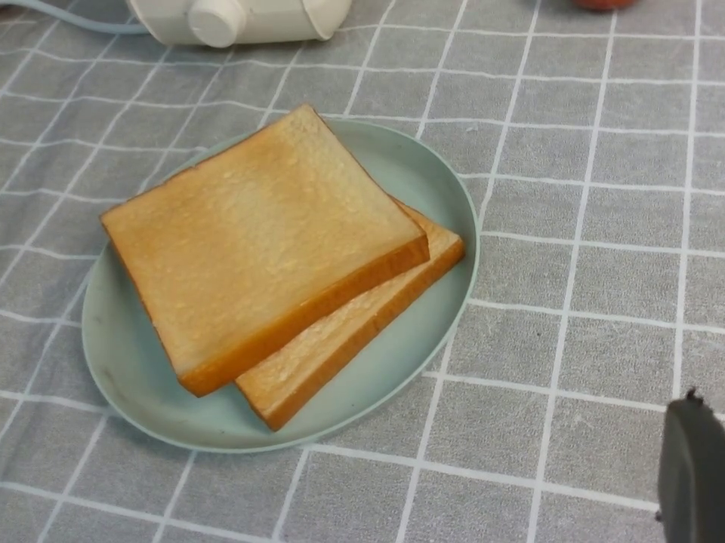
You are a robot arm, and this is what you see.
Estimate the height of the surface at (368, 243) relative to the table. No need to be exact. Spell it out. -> four centimetres
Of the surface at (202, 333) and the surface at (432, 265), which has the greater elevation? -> the surface at (202, 333)
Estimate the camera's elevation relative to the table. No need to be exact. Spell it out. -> twenty-six centimetres
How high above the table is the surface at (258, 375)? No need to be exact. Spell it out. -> three centimetres
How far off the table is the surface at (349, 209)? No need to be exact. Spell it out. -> four centimetres
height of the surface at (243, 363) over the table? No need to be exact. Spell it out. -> four centimetres
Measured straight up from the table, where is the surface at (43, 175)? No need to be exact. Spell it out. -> zero centimetres
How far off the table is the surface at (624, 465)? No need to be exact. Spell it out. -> zero centimetres
